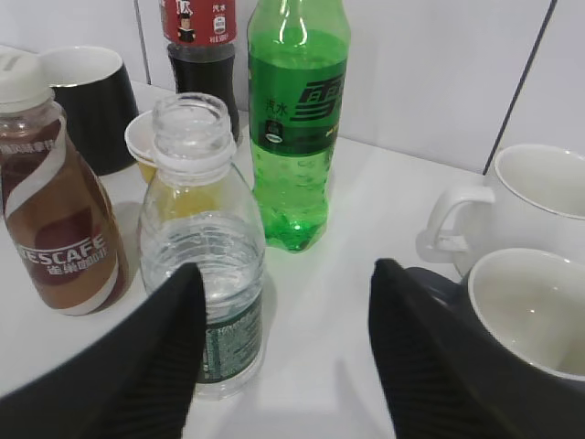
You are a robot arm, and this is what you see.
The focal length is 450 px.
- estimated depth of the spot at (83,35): 54.2cm
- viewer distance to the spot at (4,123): 20.5cm
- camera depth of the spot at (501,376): 6.9cm
